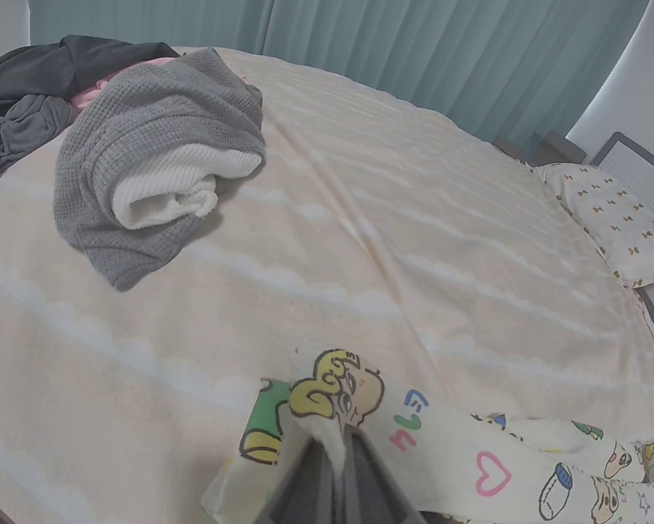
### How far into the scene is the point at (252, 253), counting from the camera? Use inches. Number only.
6.5

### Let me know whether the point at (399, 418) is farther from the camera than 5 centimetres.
Yes.

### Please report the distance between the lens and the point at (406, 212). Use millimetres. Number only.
258

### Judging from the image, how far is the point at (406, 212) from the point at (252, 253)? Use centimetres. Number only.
16.6

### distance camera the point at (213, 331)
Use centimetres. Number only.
12.4

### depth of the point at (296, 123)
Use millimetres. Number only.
361

